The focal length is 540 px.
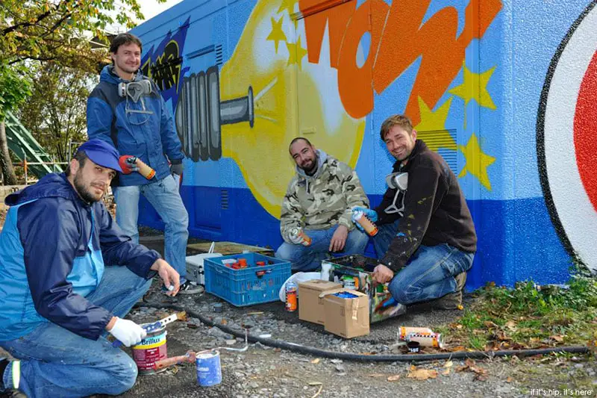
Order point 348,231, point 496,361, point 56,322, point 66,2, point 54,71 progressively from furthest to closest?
point 54,71 > point 66,2 > point 348,231 > point 496,361 > point 56,322

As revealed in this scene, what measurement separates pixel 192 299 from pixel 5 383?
2428mm

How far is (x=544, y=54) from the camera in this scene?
496 cm

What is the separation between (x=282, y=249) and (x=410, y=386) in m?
2.55

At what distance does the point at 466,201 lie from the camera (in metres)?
4.99

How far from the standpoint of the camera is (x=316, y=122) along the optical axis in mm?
6562

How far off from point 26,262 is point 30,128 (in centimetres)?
2320

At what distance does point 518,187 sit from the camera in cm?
492

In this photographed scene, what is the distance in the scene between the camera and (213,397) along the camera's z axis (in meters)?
3.17

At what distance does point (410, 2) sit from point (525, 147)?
5.89ft

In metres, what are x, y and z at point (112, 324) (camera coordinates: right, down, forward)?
(-1.02, 0.69, 2.94)

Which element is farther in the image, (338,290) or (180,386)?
(338,290)

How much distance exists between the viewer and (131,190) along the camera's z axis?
17.1ft

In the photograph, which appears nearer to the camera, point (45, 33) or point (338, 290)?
point (338, 290)

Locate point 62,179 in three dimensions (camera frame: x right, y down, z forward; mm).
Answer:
(-1361, -112, 3100)

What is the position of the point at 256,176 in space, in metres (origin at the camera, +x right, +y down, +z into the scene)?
(-0.59, -0.32, 7.59)

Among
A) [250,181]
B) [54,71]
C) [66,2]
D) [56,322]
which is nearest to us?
[56,322]

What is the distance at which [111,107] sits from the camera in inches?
201

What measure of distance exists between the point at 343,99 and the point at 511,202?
7.34 feet

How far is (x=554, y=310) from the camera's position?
4348 mm

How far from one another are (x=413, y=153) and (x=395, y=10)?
5.88 feet

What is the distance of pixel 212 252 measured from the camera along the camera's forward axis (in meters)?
6.35

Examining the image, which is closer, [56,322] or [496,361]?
[56,322]
